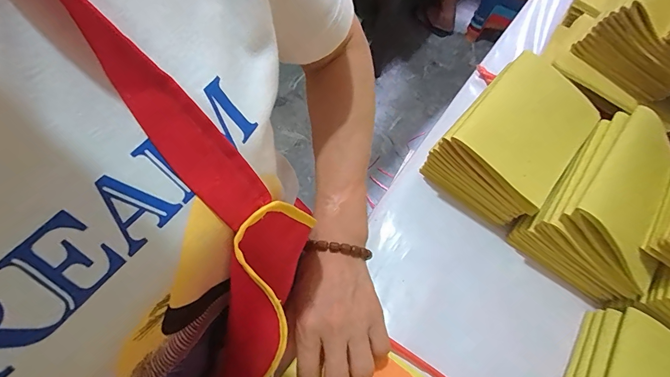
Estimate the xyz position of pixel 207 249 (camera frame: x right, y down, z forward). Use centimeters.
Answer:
(-5.8, 2.8, 16.2)

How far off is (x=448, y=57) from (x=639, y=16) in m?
1.540

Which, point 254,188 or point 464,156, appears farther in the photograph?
point 464,156

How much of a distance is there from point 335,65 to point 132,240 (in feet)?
0.802

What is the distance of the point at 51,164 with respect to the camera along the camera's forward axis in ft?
0.413

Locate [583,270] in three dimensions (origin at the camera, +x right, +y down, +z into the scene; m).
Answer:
(0.264, 0.087, 0.378)

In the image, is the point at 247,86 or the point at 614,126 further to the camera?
the point at 614,126

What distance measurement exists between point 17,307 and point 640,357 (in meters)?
0.469

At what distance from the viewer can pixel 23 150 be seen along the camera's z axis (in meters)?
0.121

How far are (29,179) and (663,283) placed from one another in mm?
478

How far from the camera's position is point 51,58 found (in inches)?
4.84

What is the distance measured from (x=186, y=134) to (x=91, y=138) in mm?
33

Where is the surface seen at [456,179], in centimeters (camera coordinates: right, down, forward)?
(14.4, -1.1, 42.3)

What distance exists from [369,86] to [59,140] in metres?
0.268

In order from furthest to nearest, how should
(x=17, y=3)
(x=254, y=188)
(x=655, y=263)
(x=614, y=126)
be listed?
(x=614, y=126), (x=655, y=263), (x=254, y=188), (x=17, y=3)

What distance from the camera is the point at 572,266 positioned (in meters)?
0.384

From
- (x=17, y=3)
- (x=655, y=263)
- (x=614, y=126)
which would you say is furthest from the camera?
(x=614, y=126)

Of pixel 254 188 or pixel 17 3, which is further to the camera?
pixel 254 188

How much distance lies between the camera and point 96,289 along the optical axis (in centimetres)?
13.2

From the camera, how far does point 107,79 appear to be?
0.440 ft

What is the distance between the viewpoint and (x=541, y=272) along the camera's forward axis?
414 millimetres

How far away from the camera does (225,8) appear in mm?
173

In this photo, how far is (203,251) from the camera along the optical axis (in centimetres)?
16.0
